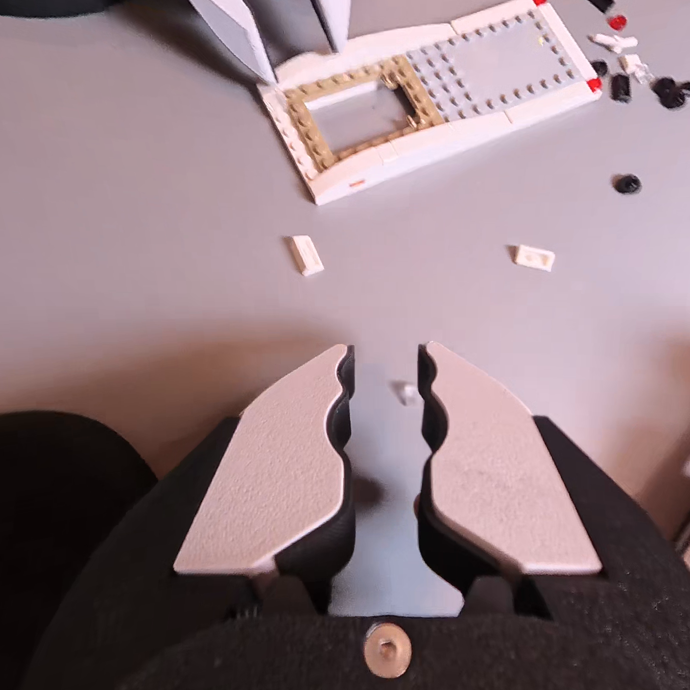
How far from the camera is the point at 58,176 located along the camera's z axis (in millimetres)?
190

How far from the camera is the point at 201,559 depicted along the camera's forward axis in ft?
0.211

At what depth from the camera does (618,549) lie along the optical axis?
0.190 ft

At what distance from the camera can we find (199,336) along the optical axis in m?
0.171

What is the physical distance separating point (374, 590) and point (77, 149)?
0.224 m

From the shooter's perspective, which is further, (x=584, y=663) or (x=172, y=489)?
(x=172, y=489)

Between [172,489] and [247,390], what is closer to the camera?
[172,489]

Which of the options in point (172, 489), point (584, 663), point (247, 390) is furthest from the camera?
point (247, 390)

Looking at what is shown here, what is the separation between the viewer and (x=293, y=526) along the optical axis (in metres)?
0.068

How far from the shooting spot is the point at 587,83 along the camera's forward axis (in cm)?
20.3

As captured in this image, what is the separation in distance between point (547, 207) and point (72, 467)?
0.734ft

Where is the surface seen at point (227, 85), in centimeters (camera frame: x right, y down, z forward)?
(-5.3, -12.1, 20.5)

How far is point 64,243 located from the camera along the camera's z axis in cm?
18.2

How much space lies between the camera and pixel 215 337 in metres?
0.171

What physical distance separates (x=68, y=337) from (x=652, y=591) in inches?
7.82

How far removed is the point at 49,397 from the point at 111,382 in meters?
0.022

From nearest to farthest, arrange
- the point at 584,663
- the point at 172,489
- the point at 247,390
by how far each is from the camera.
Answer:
the point at 584,663, the point at 172,489, the point at 247,390

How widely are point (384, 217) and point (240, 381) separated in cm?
9.7

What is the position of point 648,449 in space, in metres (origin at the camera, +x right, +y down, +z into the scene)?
(0.134, 0.046, 0.156)

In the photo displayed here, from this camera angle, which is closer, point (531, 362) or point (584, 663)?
point (584, 663)

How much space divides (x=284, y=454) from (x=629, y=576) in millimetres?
65

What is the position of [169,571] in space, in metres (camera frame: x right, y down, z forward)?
(-0.027, 0.036, 0.063)

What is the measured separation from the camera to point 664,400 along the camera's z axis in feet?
0.530
